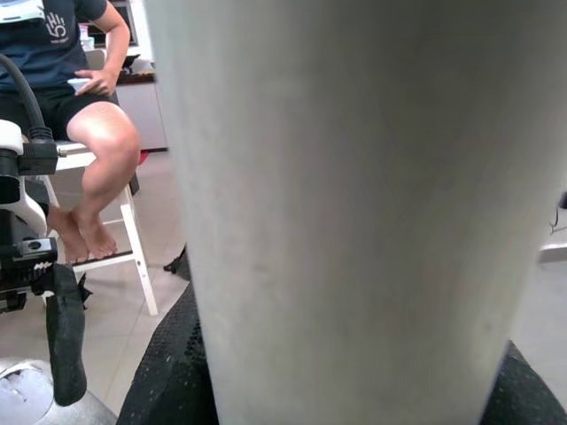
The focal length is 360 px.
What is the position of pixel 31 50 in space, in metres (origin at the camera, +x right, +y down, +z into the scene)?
(-0.719, -0.450, 1.011)

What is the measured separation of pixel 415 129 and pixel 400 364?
0.129 feet

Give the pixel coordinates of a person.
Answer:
(76, 106)

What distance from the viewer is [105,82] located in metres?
1.132

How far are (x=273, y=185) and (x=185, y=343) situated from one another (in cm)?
3.5

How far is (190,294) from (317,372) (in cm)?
3.1

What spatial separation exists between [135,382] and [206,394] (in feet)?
0.040

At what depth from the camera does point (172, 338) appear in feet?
0.217

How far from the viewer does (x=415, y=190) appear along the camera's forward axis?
5.0 centimetres

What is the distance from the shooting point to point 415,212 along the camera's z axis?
2.01 inches

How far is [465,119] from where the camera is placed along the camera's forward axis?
0.154ft

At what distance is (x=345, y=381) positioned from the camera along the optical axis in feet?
0.204

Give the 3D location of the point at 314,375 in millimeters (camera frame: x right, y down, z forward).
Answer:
(5, 29, 62)

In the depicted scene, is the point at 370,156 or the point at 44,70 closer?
the point at 370,156

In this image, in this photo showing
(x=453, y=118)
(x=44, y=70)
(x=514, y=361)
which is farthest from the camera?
(x=44, y=70)

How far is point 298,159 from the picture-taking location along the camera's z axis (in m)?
0.050

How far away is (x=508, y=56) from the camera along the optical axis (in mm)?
45

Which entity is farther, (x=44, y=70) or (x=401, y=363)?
(x=44, y=70)
